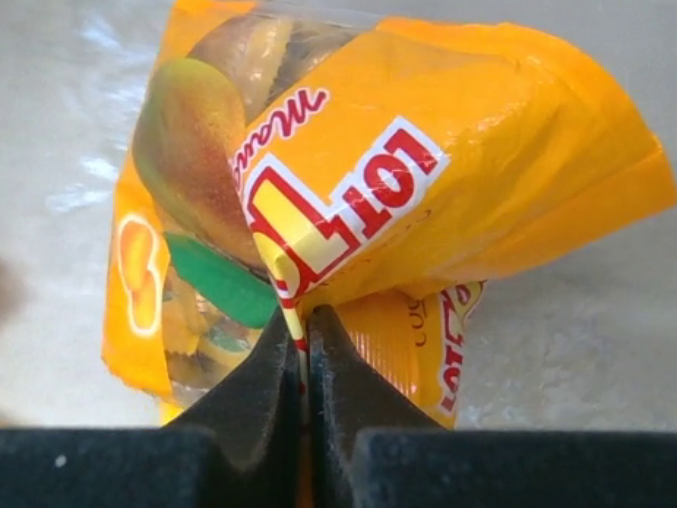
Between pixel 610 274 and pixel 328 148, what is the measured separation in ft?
0.680

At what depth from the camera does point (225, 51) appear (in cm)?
15.7

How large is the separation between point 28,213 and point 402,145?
0.261 m

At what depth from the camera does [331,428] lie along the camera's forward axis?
78mm

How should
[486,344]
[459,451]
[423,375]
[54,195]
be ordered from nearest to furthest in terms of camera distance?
[459,451], [423,375], [486,344], [54,195]

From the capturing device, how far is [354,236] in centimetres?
12.6

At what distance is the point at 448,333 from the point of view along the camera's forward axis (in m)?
0.159

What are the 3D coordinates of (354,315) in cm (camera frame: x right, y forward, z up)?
(0.3, 14.2, -1.4)

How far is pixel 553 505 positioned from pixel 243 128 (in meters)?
0.126

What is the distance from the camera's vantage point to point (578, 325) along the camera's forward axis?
0.291 m

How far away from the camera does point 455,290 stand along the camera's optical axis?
165 mm

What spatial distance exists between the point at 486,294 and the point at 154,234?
0.570 ft

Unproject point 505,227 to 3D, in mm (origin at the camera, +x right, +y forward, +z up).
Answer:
(35, 134, 5)

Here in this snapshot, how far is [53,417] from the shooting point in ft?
1.019

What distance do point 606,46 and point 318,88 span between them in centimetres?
21.6

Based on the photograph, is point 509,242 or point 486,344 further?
point 486,344

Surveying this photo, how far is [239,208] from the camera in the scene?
0.491ft

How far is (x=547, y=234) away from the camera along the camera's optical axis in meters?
0.140

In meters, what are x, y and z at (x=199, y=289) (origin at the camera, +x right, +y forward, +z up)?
(-0.036, 0.162, -0.009)

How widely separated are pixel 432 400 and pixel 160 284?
7.7cm

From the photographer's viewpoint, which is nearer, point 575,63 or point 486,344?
point 575,63

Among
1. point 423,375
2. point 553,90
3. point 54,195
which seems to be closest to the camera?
point 553,90

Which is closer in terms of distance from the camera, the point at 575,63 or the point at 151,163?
the point at 575,63
